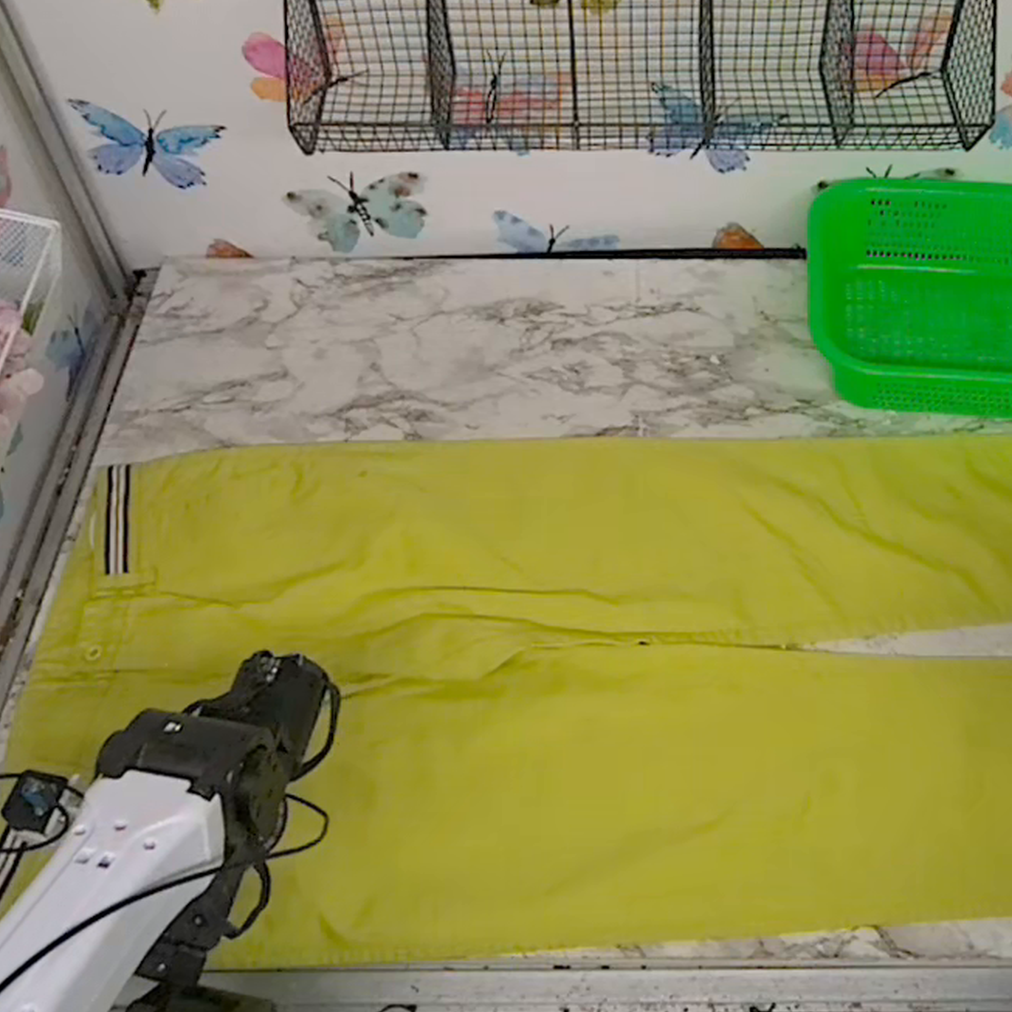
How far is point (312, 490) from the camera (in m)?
1.051
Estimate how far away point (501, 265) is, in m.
1.255
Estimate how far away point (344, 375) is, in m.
1.156
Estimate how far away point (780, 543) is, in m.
1.023
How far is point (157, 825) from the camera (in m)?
0.549
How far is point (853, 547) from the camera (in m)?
1.022
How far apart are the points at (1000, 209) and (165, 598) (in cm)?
86.2
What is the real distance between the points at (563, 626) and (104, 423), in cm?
50.4
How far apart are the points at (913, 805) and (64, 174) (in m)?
0.952
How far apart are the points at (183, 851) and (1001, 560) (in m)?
0.715
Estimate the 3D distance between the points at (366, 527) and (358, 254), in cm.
36.0
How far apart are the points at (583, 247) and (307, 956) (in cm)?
74.1
